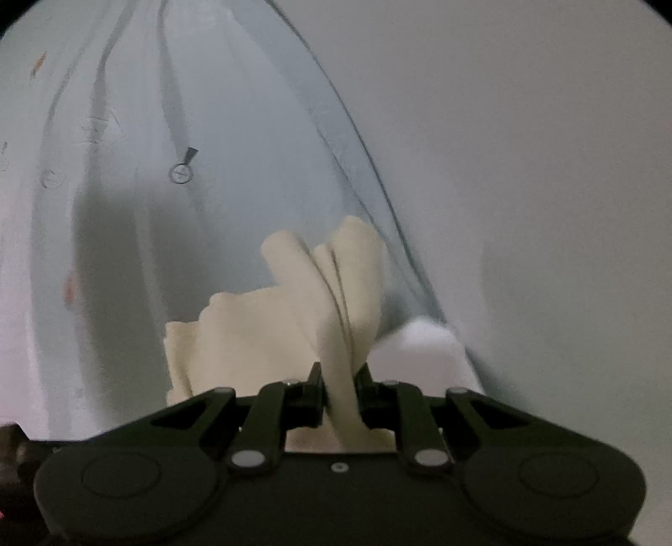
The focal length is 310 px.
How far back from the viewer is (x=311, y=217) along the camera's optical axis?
407 millimetres

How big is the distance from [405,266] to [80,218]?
0.507 meters

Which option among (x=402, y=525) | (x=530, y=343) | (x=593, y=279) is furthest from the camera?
(x=530, y=343)

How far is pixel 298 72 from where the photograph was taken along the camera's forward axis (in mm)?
339

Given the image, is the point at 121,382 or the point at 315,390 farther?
the point at 121,382

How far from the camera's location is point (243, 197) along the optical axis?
383 mm

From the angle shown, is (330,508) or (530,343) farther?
(530,343)

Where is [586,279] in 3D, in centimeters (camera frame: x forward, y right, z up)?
(14.2, 14.3, 0.8)

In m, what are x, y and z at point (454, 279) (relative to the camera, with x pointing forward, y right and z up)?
(0.344, 0.129, 0.017)

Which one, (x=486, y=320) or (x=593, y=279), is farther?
(x=486, y=320)

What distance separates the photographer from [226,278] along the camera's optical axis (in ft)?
1.355

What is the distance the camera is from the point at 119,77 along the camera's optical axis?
0.933ft

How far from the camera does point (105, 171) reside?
328 mm

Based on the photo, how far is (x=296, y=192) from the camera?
0.392 m

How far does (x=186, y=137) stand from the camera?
0.341 metres

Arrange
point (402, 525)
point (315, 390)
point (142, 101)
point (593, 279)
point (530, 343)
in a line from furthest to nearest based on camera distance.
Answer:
1. point (142, 101)
2. point (530, 343)
3. point (593, 279)
4. point (315, 390)
5. point (402, 525)

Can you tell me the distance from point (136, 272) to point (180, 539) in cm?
45.6

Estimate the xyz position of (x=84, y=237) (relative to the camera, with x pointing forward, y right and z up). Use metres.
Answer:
(0.349, -0.389, 0.085)

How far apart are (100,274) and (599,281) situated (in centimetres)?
56.6

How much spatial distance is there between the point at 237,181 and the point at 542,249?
355 mm

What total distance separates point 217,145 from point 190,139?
0.039 m

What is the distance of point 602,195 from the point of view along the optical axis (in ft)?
0.344

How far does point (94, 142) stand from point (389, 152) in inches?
16.52
